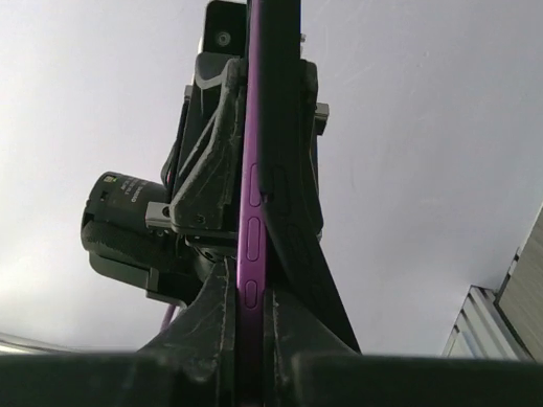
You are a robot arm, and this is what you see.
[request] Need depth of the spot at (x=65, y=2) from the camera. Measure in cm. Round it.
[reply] 59
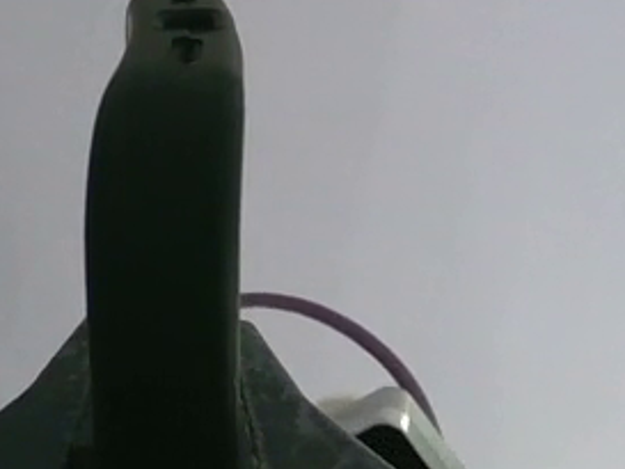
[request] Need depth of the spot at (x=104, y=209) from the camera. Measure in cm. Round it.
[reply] 8
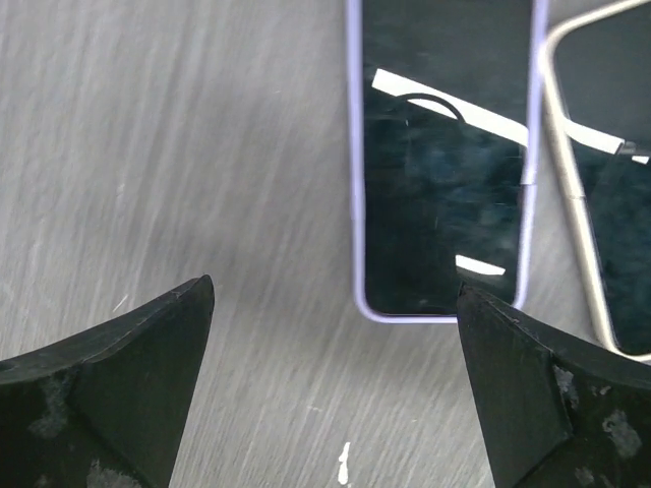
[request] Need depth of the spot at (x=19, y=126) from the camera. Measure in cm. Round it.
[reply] 22
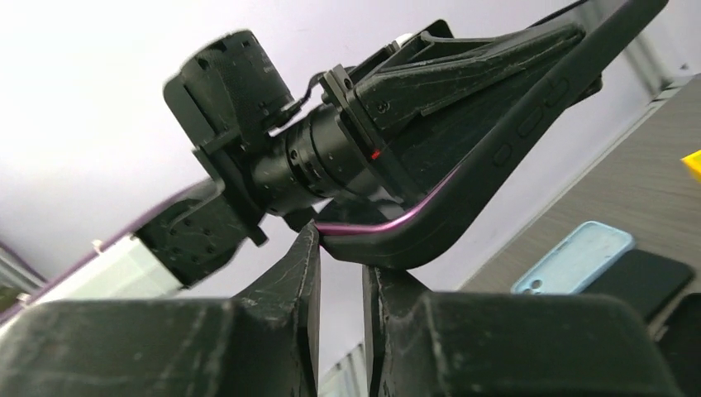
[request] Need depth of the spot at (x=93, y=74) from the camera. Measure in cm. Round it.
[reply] 54
